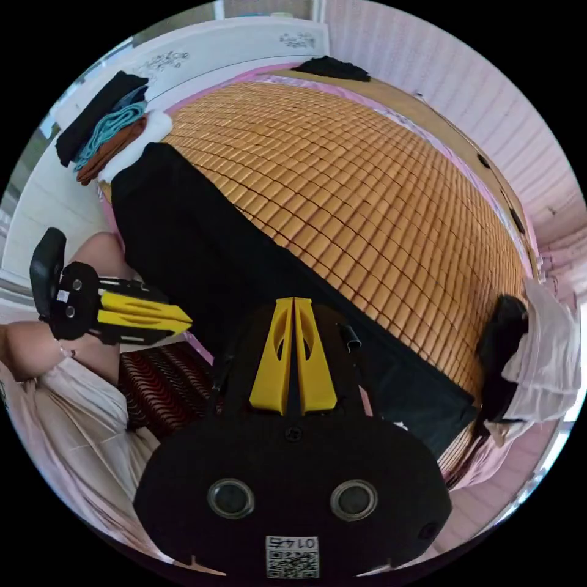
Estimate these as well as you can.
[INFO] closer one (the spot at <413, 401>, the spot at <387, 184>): The spot at <413, 401>
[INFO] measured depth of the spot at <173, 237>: 28.1 cm
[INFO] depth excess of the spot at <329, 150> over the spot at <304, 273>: 6.3 cm
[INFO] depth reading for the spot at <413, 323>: 28.2 cm
